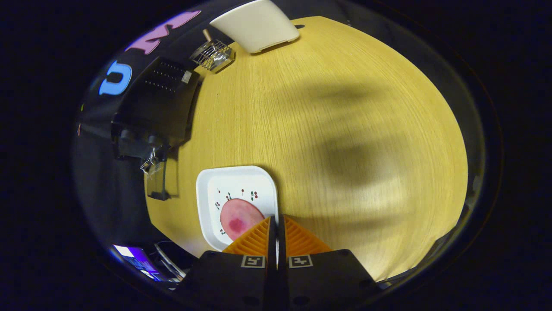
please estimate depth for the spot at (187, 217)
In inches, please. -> Maybe 10 inches.
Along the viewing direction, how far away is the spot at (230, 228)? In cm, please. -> It's roughly 18 centimetres from the lens.
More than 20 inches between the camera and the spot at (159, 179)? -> No
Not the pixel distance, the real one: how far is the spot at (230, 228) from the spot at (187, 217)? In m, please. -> ~0.18 metres
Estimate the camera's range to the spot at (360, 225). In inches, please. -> 5 inches, roughly.
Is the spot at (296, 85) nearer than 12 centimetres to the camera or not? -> No
